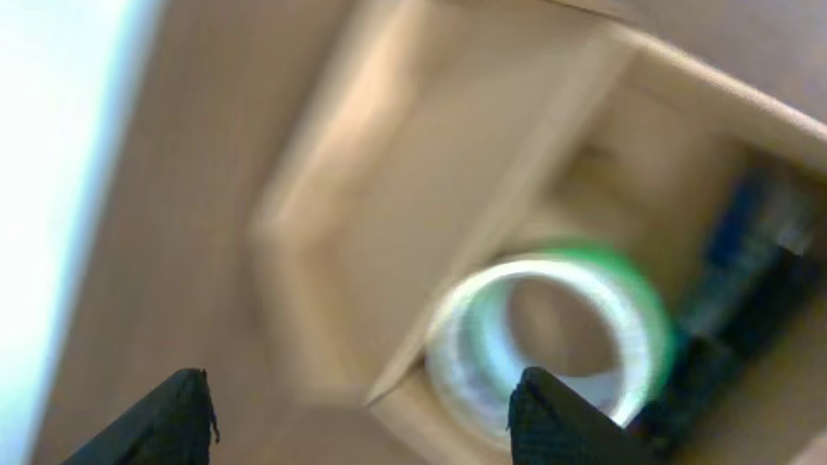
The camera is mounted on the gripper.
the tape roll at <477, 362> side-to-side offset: right 5.4 cm
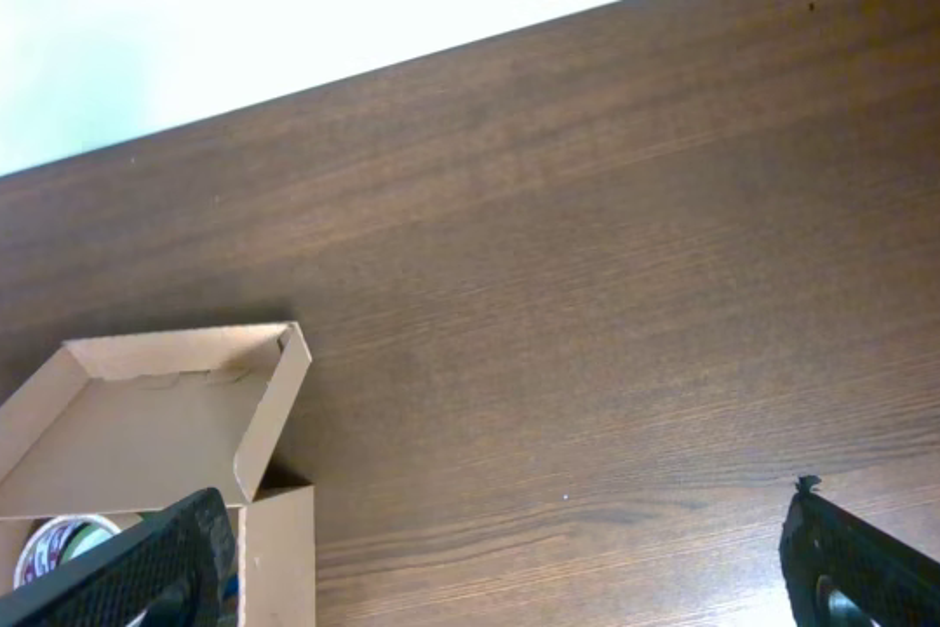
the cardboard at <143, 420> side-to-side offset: left 27.6 cm
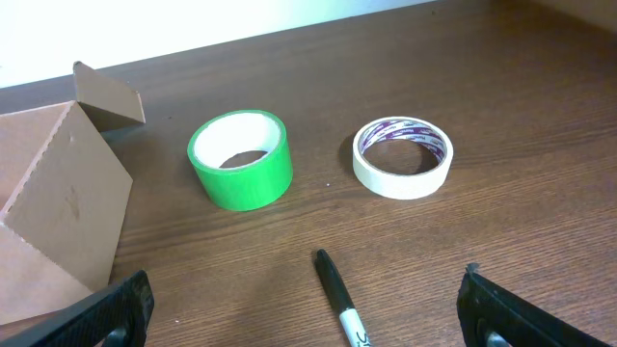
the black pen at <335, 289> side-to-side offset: right 2.0 cm
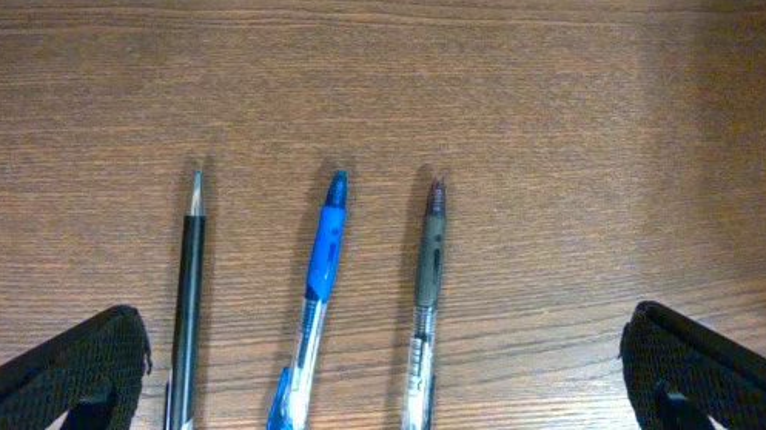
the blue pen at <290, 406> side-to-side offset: left 4.2 cm
